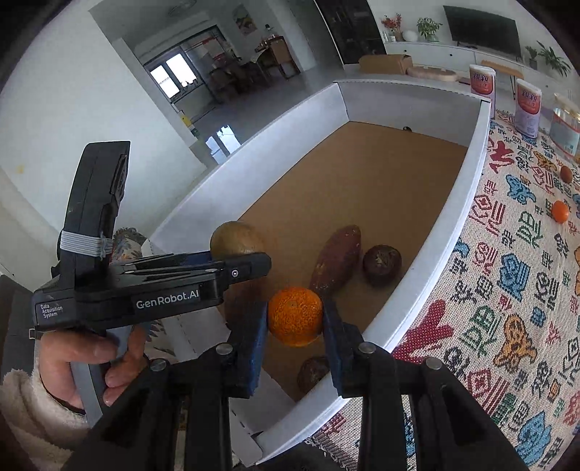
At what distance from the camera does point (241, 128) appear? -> 240.7 cm
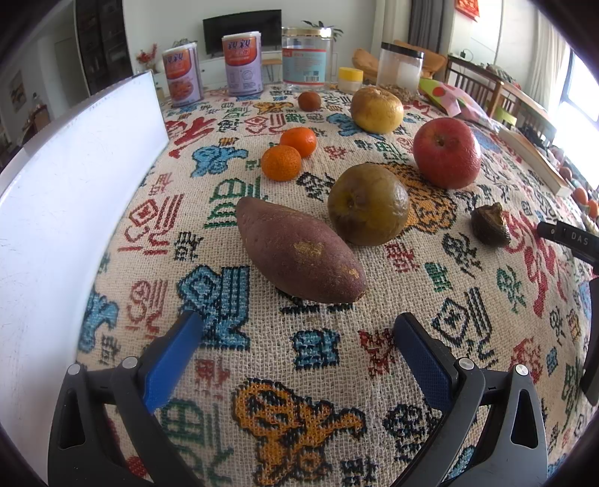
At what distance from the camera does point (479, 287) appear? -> 12.2 cm
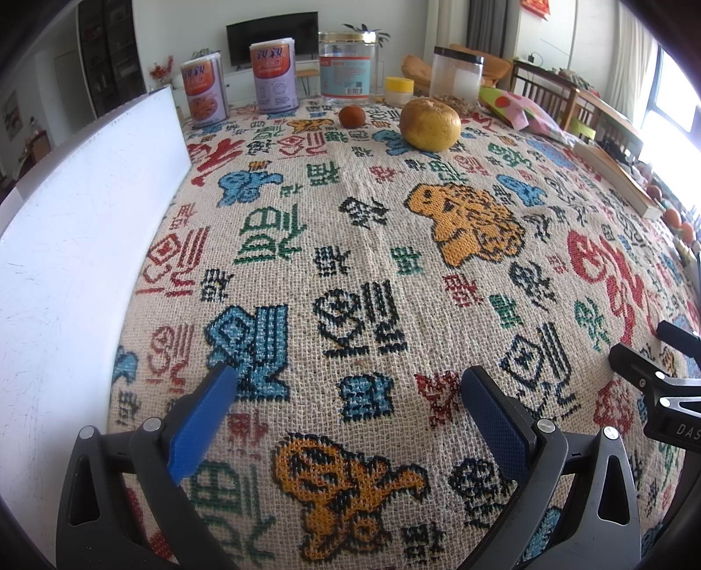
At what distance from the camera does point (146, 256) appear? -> 16.0 cm
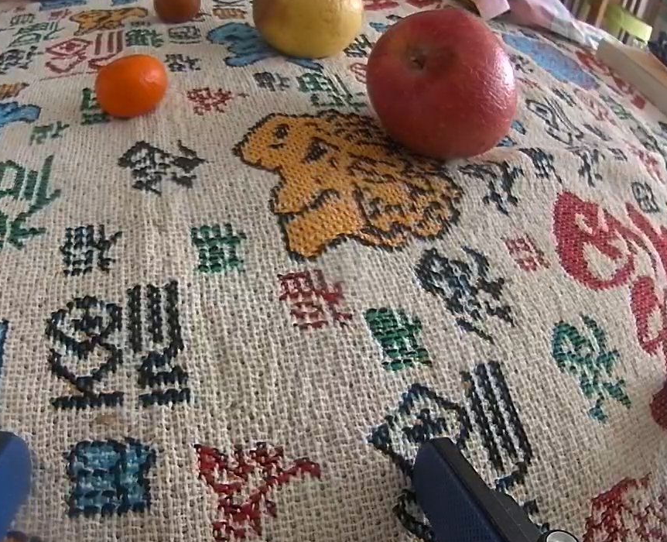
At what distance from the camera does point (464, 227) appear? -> 18.6 cm
